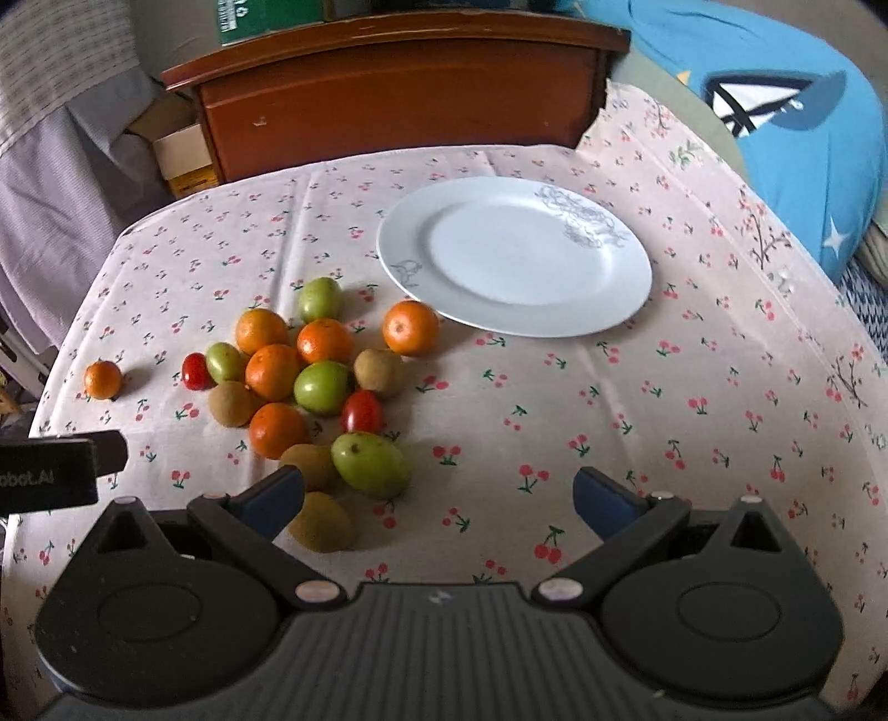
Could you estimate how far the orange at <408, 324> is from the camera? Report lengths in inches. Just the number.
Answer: 9.2
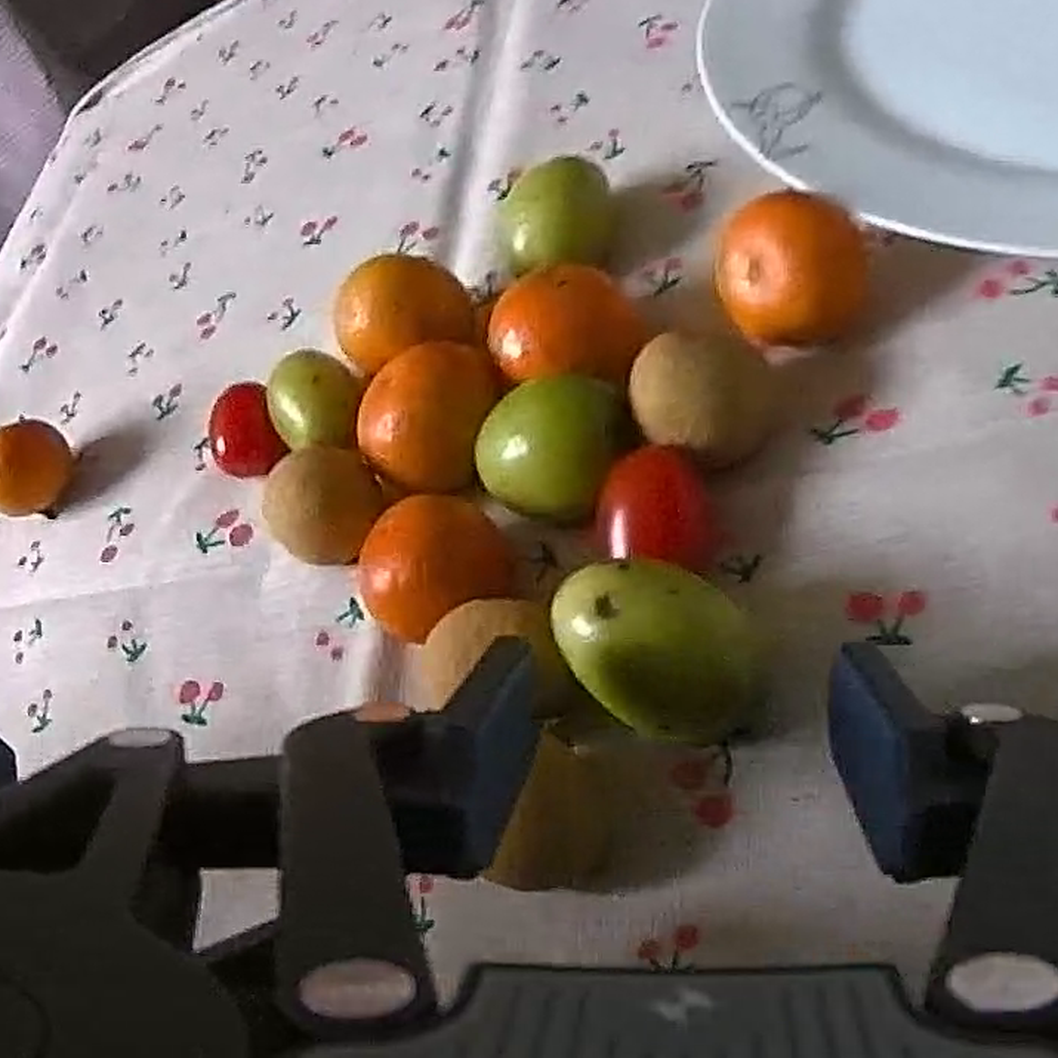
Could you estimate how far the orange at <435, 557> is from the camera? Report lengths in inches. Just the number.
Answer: 8.0
